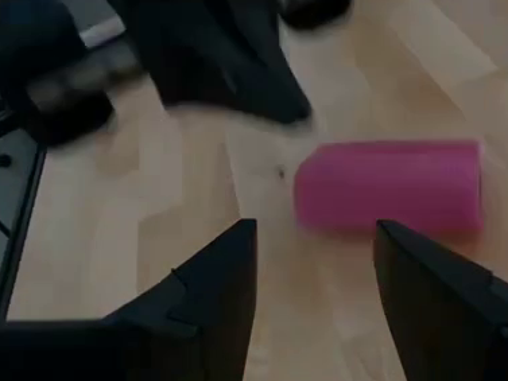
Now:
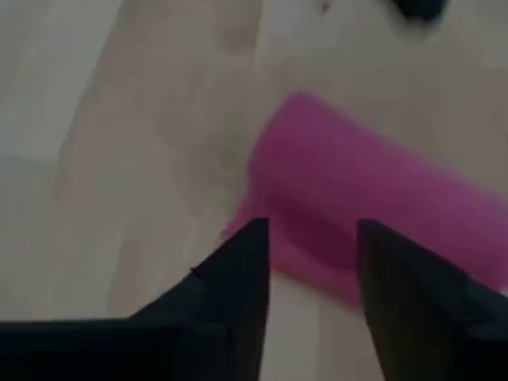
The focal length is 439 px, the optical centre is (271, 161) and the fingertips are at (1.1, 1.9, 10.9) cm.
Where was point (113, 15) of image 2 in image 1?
[137, 232]
